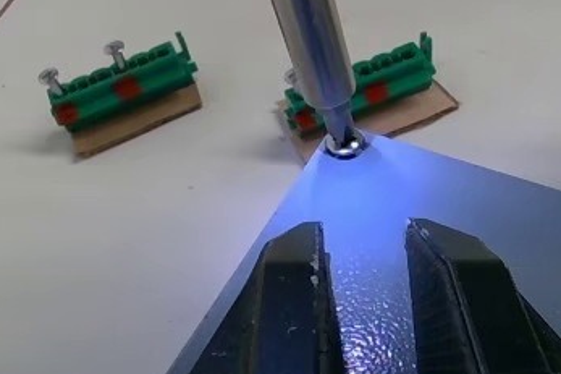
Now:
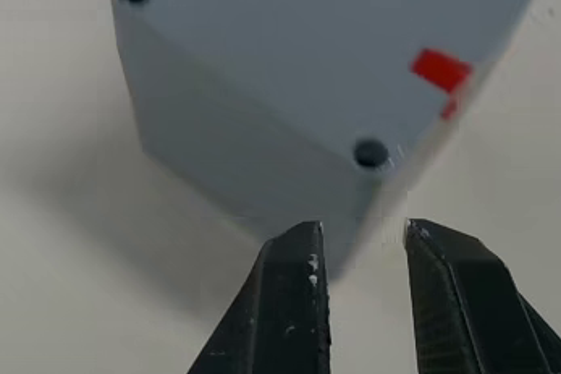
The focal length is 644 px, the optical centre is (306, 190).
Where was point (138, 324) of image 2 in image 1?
out of view
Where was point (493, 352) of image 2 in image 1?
on the gripper
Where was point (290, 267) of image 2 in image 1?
on the gripper
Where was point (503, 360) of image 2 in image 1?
on the gripper
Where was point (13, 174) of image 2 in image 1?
out of view
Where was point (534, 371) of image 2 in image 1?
on the gripper
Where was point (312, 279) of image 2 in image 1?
on the gripper
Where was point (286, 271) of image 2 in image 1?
on the gripper
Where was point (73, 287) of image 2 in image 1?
out of view
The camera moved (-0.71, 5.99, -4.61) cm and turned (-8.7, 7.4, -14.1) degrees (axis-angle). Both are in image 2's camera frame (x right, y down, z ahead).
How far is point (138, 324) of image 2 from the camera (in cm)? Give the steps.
Same point in image 1: out of view, so can't triangulate
Depth by eye: about 16.3 cm
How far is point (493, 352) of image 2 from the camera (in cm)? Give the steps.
Same point in image 1: it moves with the camera, so can't triangulate
Depth by eye: about 6.5 cm
